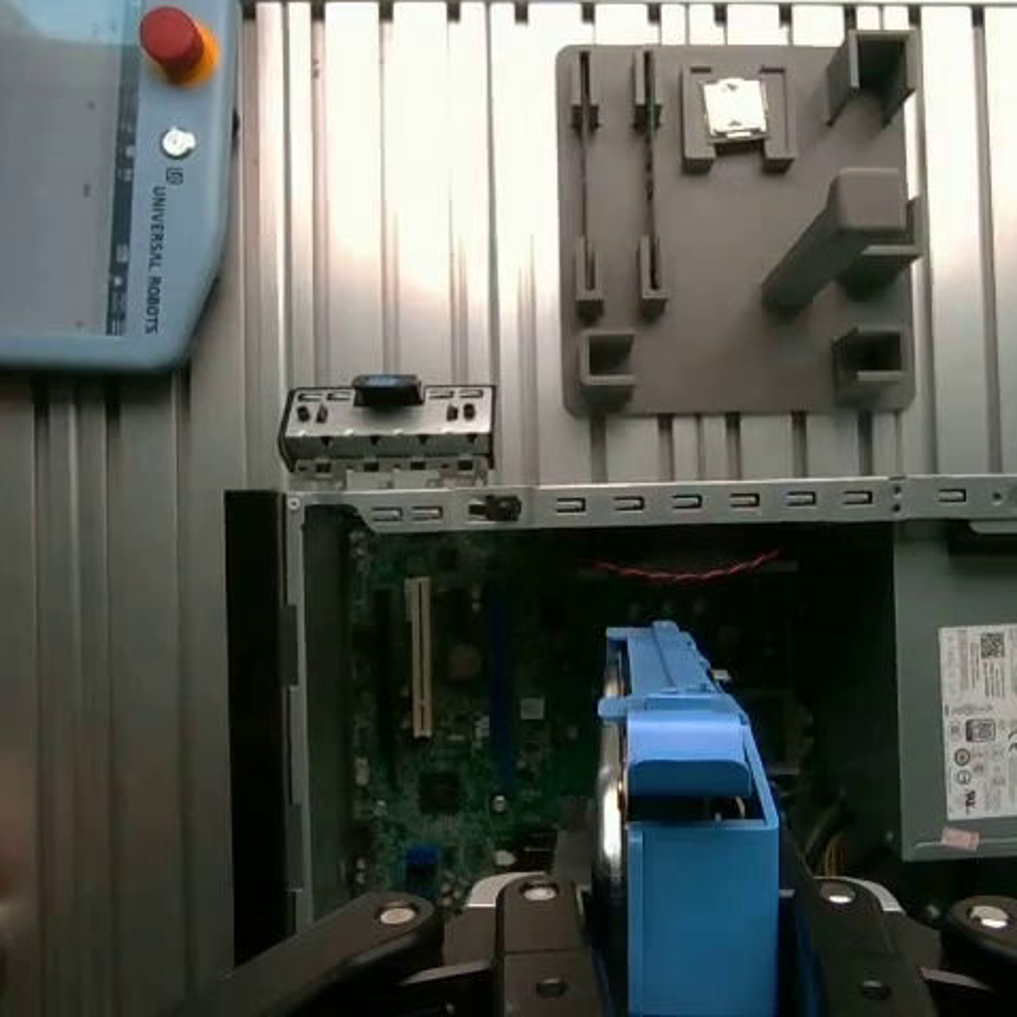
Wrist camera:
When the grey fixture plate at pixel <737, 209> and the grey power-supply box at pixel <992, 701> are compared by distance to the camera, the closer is the grey power-supply box.
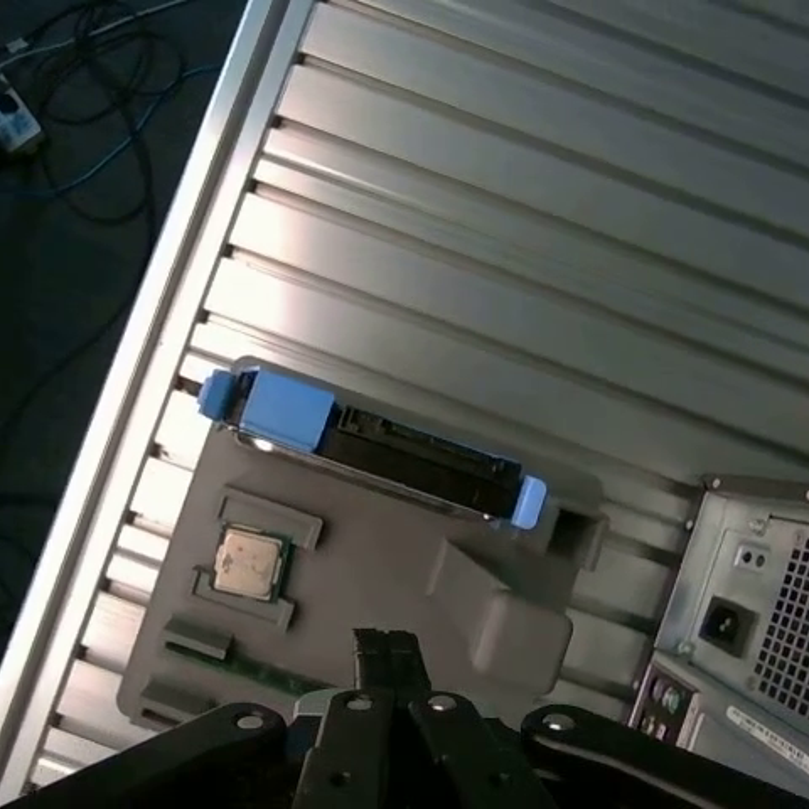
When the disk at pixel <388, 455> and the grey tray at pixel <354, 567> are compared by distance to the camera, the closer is the disk.
